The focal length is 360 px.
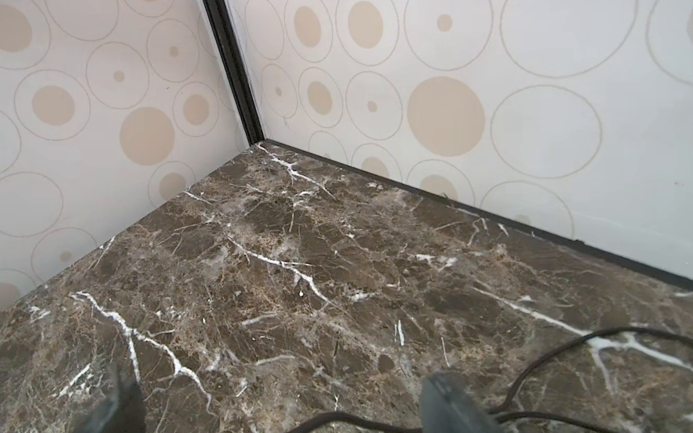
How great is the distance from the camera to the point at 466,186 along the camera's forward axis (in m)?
0.525

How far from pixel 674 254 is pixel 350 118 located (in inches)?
16.00

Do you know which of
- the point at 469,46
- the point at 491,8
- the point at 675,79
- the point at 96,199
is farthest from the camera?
the point at 96,199

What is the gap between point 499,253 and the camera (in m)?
0.437

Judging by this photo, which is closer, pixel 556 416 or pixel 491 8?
pixel 556 416

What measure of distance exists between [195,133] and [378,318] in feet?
1.729

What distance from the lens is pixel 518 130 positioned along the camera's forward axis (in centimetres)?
44.2

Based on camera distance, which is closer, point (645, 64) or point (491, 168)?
point (645, 64)

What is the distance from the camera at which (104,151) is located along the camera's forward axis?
565 mm

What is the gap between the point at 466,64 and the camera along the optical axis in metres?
0.433

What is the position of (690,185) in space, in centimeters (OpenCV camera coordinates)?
(30.1, -2.9, 37.6)

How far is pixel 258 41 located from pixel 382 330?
52.5 centimetres

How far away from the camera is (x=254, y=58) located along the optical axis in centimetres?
66.5

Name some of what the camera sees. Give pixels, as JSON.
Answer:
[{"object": "black cord", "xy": [327, 421]}]

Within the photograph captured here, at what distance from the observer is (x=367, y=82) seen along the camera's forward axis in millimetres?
534

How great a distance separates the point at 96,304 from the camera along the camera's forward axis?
0.451m

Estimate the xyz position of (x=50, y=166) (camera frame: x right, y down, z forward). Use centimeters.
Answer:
(-48.8, -7.5, 50.7)

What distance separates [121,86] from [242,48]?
0.242 m
